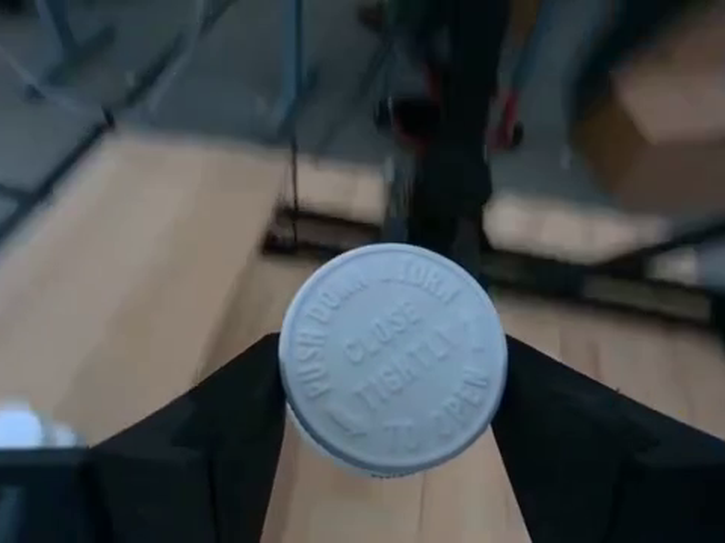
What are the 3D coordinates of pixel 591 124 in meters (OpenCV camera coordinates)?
(1.066, -0.687, 2.316)

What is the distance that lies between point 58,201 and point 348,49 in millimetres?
2783

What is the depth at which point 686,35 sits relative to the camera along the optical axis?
227.4 cm

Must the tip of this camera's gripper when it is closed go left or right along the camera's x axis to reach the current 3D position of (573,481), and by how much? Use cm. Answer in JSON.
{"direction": "right", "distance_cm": 2.5}

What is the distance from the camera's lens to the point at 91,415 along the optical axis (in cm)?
30.8

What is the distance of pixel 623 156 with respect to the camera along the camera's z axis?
6.797ft

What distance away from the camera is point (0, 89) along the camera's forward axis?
2.374 m

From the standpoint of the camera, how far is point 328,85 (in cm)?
261.1

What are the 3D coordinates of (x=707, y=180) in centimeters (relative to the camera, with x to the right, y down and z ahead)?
(141.6, -37.5, 204.3)

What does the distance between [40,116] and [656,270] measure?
8.535ft

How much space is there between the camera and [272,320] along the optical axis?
551mm

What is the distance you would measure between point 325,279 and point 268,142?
7.432ft

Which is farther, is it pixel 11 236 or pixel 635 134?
pixel 635 134

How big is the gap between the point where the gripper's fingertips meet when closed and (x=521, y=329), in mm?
502

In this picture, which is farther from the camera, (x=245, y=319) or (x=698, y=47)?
(x=698, y=47)

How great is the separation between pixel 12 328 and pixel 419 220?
1.284 ft

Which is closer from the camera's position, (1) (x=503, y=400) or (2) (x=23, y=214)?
(1) (x=503, y=400)

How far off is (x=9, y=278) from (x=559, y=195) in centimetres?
212.7

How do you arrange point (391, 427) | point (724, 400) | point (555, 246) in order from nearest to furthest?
point (391, 427), point (724, 400), point (555, 246)

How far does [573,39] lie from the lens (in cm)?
324.4

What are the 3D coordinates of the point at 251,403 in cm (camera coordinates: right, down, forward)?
(-1.7, 2.0, 7.4)

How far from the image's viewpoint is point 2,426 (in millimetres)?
218

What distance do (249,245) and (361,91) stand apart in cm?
236.6

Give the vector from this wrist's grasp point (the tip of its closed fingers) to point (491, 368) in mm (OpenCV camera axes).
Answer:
(18, -2, -16)

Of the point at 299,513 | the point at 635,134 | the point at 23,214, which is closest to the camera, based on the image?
the point at 299,513

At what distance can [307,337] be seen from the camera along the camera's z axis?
3.69 inches

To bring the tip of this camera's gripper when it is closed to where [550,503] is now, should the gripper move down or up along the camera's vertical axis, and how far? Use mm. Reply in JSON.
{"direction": "down", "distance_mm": 17}
